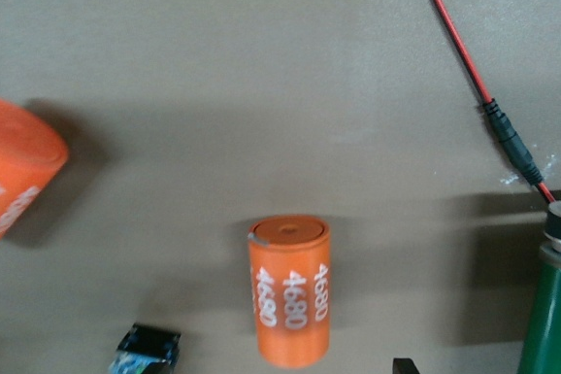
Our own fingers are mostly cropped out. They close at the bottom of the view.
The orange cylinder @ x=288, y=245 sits 2.3 inches from the gripper's fingertips.
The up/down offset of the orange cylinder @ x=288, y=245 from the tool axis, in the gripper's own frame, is 2.0 inches up.
